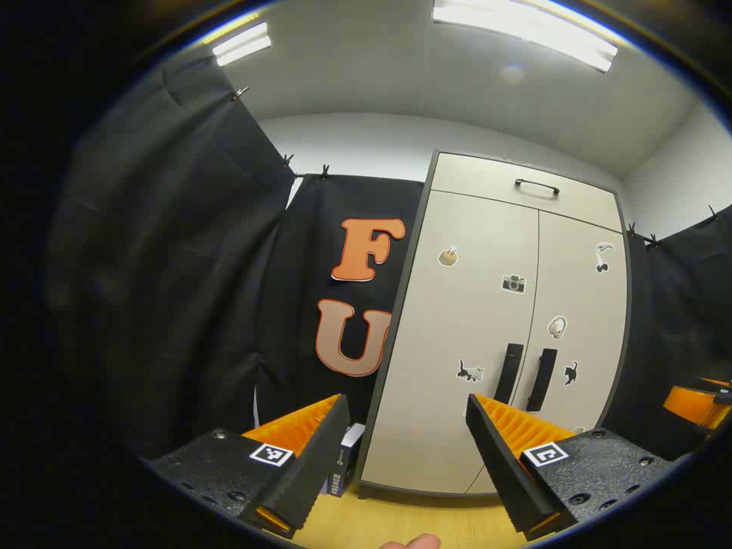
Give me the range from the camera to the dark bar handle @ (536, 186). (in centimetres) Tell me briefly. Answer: Looks like 46.5 cm.
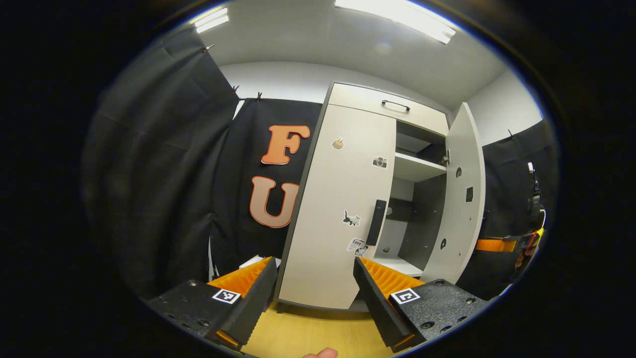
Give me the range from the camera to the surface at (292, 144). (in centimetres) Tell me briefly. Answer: Looks like 93.1 cm.
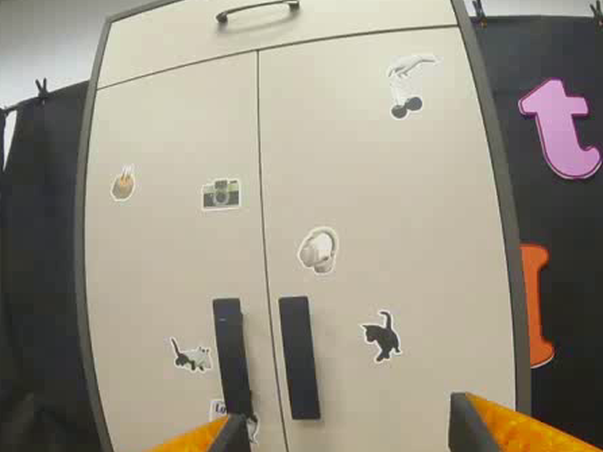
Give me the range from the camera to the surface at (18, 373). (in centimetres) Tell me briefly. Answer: Looks like 91.7 cm.
